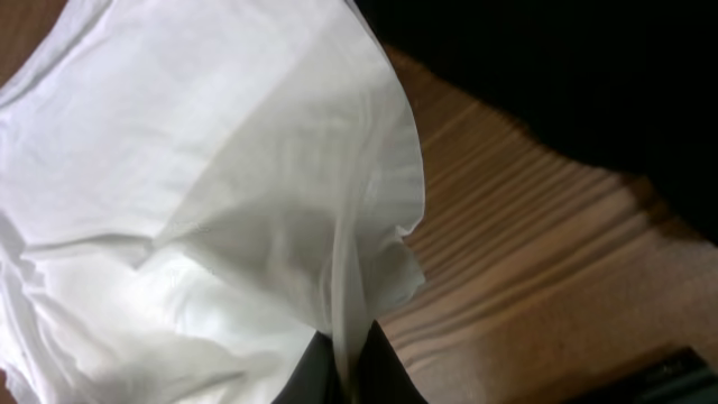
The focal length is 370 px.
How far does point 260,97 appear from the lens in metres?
0.298

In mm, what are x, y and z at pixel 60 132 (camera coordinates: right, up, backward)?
(-301, 69, -367)

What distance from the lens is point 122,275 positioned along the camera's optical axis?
0.383m

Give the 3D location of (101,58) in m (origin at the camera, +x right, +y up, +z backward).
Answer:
(-0.235, 0.132, -0.334)

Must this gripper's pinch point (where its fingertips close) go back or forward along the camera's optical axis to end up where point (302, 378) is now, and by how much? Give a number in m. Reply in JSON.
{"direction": "back", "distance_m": 0.034}

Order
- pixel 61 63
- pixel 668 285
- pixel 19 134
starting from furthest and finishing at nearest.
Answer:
1. pixel 19 134
2. pixel 61 63
3. pixel 668 285

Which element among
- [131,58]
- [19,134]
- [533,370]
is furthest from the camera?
[19,134]

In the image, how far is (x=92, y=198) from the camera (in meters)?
0.373

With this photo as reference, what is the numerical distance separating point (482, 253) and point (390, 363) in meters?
0.228

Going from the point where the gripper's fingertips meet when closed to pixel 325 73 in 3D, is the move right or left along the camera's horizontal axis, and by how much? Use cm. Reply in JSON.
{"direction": "left", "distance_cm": 2.3}

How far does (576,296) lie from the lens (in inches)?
10.39

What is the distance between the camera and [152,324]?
0.385 m

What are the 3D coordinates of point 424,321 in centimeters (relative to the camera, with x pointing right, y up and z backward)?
(5.7, -10.0, -30.0)

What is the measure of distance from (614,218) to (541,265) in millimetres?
57

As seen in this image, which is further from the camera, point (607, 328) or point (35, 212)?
point (35, 212)

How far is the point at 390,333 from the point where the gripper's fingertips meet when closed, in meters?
0.233

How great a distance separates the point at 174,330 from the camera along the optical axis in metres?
0.378

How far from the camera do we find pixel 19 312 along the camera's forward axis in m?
0.446

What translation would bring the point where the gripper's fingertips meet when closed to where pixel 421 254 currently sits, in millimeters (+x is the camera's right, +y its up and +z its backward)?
(52, -7, -194)

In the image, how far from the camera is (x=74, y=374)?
0.442m

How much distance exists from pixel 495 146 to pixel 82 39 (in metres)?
0.378

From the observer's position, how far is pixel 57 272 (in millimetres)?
412

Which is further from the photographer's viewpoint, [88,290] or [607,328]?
[88,290]

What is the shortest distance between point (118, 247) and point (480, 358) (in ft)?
1.207

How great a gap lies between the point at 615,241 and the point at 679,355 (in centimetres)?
9.3

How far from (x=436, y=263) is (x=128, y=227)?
30.7cm

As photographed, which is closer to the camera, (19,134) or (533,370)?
(533,370)
